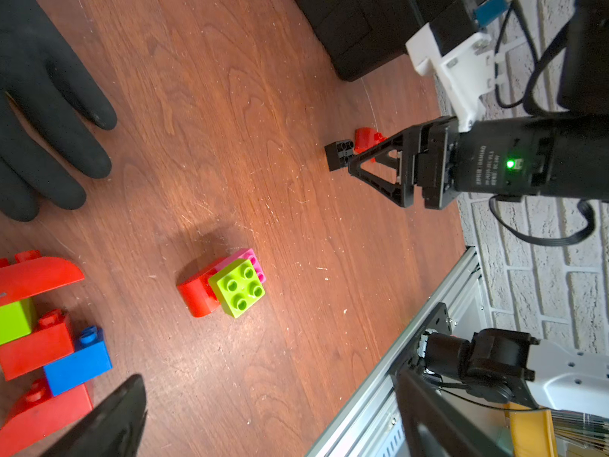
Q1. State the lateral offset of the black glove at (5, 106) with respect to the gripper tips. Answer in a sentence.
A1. That's 16.0 cm to the left.

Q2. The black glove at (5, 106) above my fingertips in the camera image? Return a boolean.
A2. True.

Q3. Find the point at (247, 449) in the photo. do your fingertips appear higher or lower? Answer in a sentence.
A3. In the photo, the fingertips appear higher than the point at (247, 449).

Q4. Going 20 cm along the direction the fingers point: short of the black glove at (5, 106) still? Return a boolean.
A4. False

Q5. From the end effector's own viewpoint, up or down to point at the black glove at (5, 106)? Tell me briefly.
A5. Up, in the image.

